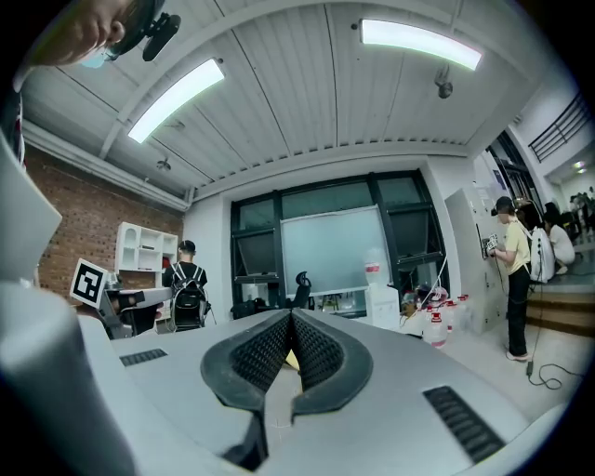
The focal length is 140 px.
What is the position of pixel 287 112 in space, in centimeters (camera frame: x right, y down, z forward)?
(-8.2, -144.9, 130.2)

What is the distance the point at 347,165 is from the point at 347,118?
66.9 cm

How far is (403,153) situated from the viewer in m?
1.669

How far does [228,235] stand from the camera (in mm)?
2386

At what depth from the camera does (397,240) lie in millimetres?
1941

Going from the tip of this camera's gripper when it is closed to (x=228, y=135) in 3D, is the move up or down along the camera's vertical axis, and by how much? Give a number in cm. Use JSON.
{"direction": "up", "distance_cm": 138.9}

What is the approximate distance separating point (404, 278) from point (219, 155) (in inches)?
143.30

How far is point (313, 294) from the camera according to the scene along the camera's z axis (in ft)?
6.613

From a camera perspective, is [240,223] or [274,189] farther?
[240,223]

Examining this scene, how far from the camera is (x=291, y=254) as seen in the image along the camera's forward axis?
2.222 meters

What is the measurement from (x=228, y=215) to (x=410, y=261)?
3133 millimetres

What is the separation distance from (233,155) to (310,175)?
1.234m

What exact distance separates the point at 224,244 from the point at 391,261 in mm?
2645

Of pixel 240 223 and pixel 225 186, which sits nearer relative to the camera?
pixel 225 186

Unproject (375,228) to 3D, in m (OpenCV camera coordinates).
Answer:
(1.240, -0.155, 1.993)

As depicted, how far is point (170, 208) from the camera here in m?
2.238

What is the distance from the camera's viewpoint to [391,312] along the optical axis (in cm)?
119.0

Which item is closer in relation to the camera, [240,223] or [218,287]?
[218,287]

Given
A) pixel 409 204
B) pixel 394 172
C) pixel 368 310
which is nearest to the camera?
pixel 368 310

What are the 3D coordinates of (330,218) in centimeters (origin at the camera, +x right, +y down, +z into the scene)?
(56.7, -30.8, 218.2)

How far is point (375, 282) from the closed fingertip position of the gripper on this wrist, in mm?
1580

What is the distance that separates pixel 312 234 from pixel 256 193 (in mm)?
1294

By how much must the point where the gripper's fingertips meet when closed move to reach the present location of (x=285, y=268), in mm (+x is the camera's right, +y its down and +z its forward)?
(-136, 425, 2095)

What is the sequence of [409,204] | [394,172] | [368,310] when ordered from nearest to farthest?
[368,310]
[409,204]
[394,172]

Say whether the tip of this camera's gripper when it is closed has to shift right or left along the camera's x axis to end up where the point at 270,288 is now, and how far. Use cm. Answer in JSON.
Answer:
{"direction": "left", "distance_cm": 40.2}

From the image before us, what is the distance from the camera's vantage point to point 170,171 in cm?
178.7

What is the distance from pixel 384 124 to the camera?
1400 mm
